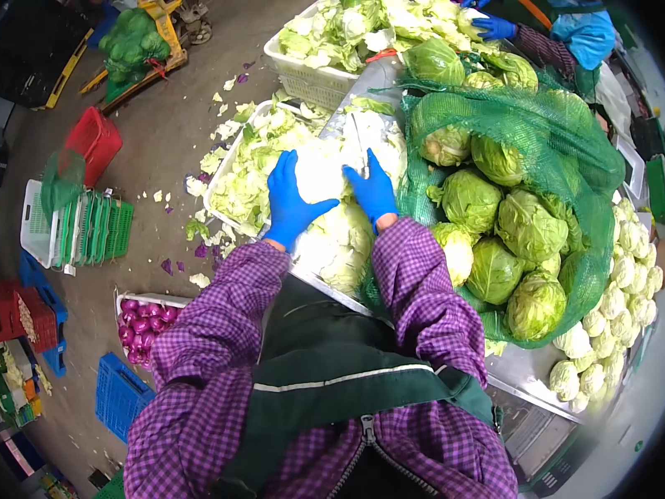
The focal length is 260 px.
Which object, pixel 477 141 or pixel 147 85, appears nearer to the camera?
pixel 477 141

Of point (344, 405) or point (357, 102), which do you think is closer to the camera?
point (344, 405)

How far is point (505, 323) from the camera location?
445 millimetres

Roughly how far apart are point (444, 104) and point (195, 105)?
5.113 feet

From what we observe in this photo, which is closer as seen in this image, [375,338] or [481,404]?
[481,404]

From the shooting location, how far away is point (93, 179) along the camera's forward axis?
1.232m

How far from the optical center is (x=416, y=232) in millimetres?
381

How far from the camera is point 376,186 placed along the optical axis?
0.432m

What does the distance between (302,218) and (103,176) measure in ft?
6.314

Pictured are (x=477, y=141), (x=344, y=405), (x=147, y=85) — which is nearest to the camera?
(x=344, y=405)

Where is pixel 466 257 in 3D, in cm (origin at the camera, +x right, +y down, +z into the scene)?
(26.1, 1.5, 44.6)

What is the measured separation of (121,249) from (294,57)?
1536 mm

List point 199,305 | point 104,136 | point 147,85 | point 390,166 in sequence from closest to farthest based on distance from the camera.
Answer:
point 199,305, point 390,166, point 104,136, point 147,85

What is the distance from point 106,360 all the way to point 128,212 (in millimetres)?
1195

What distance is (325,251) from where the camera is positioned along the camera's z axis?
1.837 feet

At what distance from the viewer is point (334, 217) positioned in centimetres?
54.1

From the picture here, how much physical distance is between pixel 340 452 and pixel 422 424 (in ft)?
0.258

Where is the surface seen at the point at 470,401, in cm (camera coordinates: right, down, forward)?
(13.9, 14.7, 19.1)

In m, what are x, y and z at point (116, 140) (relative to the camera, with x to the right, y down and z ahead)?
(-1.431, -0.735, 1.124)

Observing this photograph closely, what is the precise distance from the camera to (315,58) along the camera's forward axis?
0.639 m

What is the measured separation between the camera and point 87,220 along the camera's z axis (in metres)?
0.868

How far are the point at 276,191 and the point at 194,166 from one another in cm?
117.2

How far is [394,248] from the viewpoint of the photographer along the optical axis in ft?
1.217
